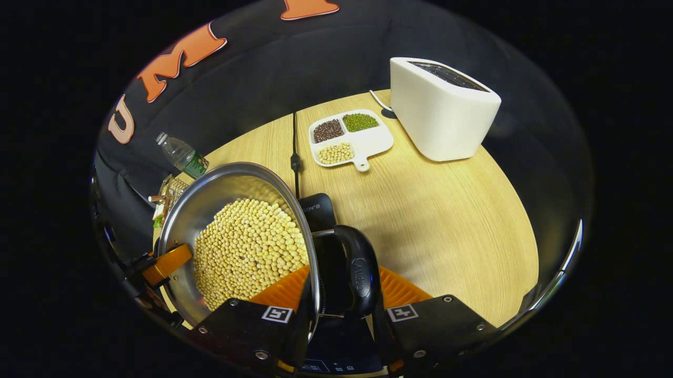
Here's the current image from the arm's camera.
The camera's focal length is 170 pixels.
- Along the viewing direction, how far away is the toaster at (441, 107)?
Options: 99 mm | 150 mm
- 150 mm
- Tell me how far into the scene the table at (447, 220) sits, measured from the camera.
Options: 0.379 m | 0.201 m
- 0.201 m
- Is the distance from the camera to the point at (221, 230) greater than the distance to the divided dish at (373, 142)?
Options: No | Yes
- No
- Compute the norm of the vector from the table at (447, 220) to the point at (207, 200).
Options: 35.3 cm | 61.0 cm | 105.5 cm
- 35.3 cm
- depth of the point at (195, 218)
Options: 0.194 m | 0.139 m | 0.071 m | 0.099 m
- 0.194 m
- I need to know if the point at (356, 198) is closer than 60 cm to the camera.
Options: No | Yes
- Yes
